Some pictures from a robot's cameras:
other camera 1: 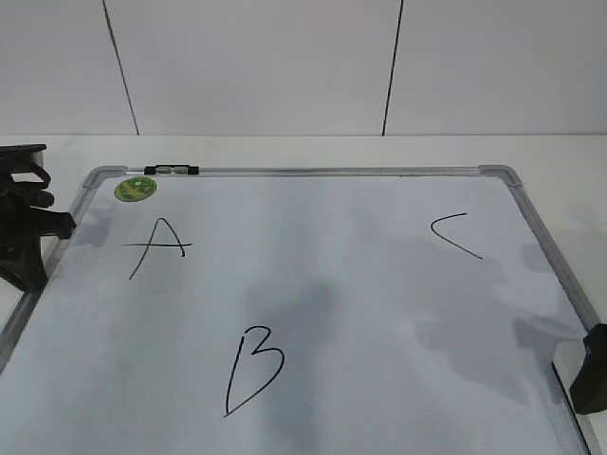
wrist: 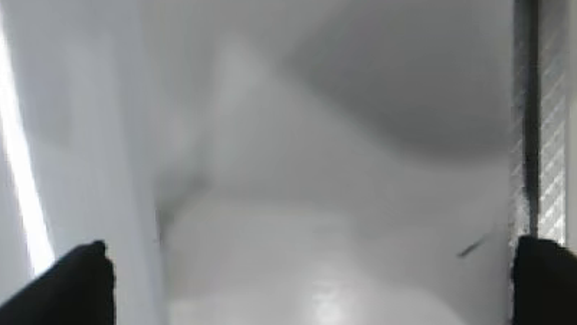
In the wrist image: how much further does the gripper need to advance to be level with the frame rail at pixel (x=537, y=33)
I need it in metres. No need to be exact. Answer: About 0.04 m, forward only.
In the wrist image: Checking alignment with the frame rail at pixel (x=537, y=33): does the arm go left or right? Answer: Looks like right.
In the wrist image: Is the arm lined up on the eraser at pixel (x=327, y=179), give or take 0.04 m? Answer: Yes
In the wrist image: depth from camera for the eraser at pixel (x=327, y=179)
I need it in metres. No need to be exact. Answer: Roughly 0.12 m.
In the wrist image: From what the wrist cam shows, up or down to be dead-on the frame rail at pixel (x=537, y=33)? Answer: Up, in the image.
